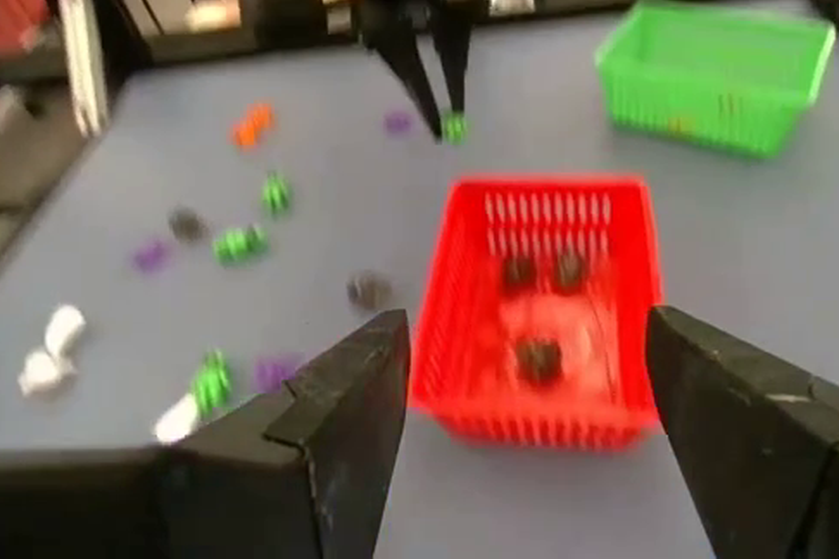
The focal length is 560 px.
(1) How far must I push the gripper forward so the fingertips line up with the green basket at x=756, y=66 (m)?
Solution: It's 0.386 m.
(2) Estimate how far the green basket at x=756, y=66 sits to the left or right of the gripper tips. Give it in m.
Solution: Just about 0.224 m right.
